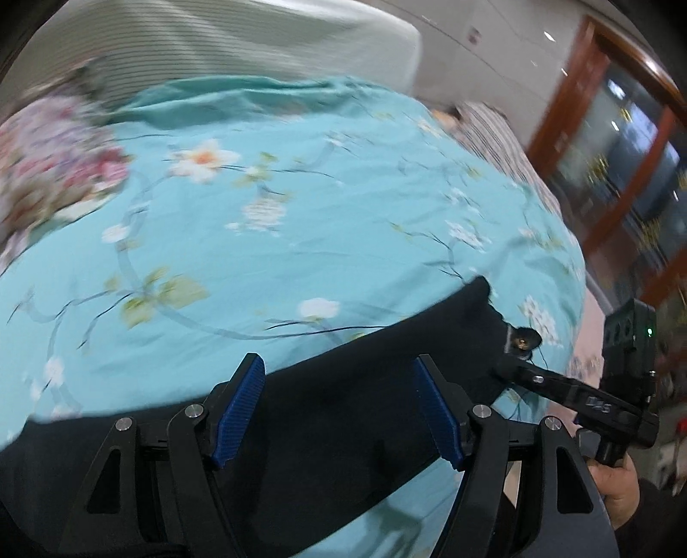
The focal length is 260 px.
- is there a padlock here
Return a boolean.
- False
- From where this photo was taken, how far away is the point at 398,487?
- 141 millimetres.
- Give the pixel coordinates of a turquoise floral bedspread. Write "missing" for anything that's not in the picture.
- 300,223
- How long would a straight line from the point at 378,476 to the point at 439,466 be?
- 50 millimetres.
